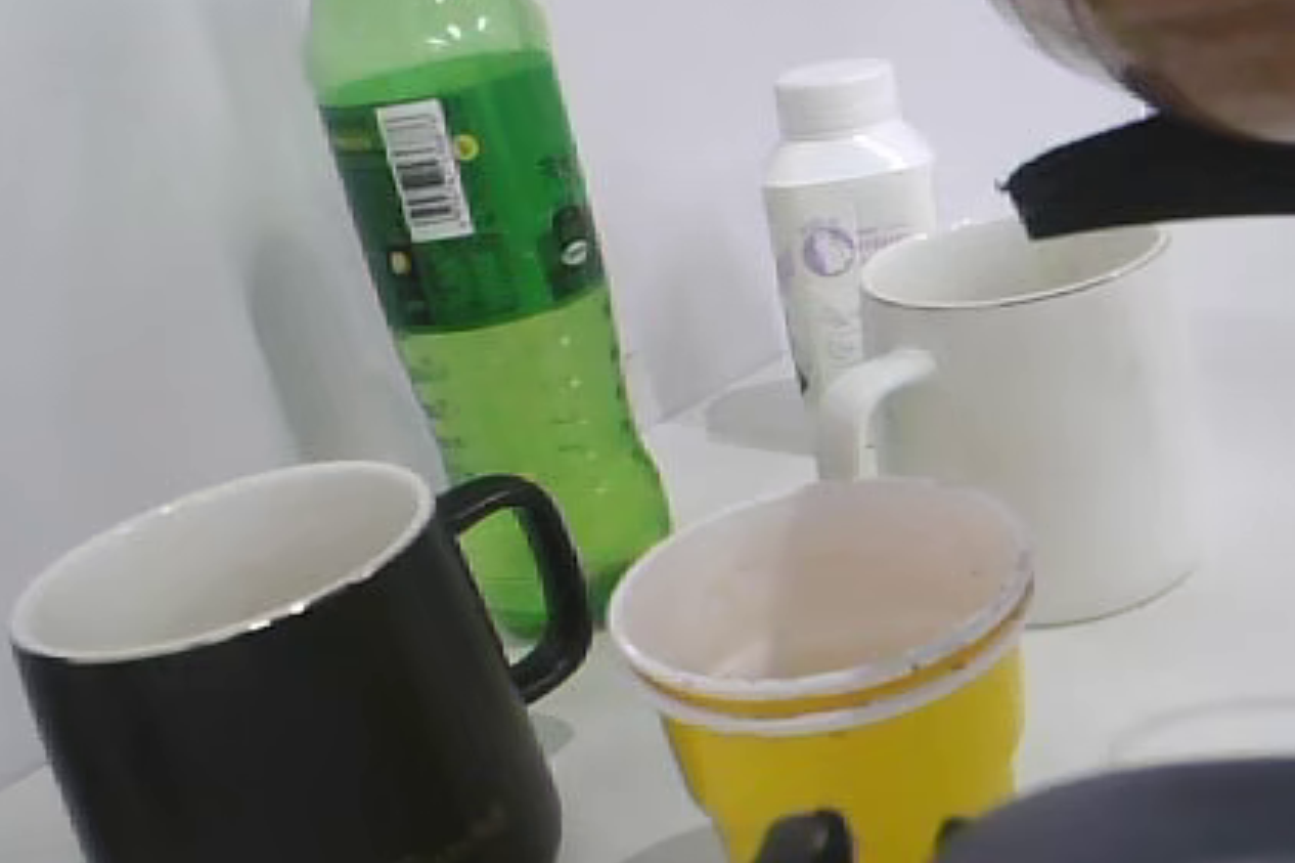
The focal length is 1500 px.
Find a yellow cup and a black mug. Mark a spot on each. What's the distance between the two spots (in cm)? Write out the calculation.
Yellow cup: at (839, 680), depth ≈ 23.0 cm
Black mug: at (268, 738), depth ≈ 27.3 cm
Difference across the image ≈ 10.4 cm
Depth difference = 27.3 - 23.0 = 4.3 cm
Straight-line distance = √(difference across the image² + depth difference²) = √(10.4² + 4.3²) = 11.3 cm
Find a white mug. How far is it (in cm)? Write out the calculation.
Location: (1035, 403)
Edge pixels: (820, 423), (1192, 423)
Apparent span = 1192 - 820 = 372 px
Real span ≈ 10.0 cm
Distance from the camera = focal length · real span / apparent span = 1500 · 10.0 / 372 = 40.3 cm
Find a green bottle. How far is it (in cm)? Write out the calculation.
Location: (471, 207)
Edge pixels: (364, 247), (587, 190)
Apparent span = √((587 - 364)² + (247 - 190)²) = 230 px
Real span ≈ 5.9 cm
Distance from the camera = focal length · real span / apparent span = 1500 · 5.9 / 230 = 38.5 cm
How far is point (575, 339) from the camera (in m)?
0.41
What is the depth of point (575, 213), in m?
0.40
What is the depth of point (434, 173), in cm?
37.9
